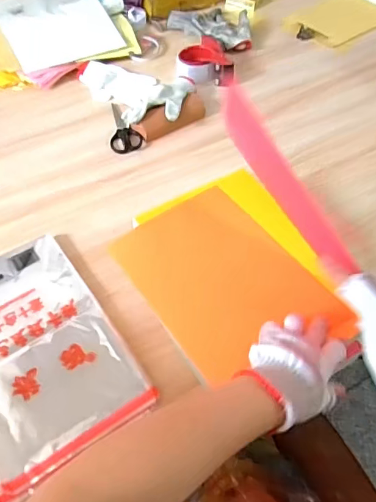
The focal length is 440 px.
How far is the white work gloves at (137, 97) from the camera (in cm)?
97.5
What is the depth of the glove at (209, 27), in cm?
113.3
